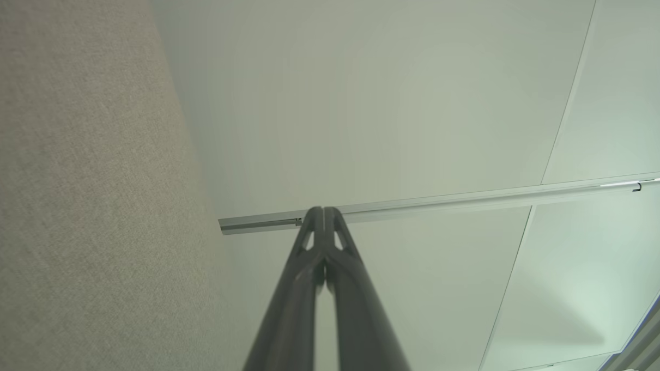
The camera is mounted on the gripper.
the surface at (207, 117) z-depth: 66 cm.
viewer distance to the surface at (50, 348): 14 cm.
greater camera distance (the surface at (372, 196), the surface at (41, 299)): The surface at (372, 196).
the surface at (519, 292) distance from the surface at (107, 248): 127 cm.
the surface at (107, 248) camera distance: 19 cm.
the surface at (50, 348) to the surface at (372, 196) dist: 71 cm.
sensor-to-surface at (519, 292) distance: 100 cm.
the surface at (530, 236) depth value: 87 cm.
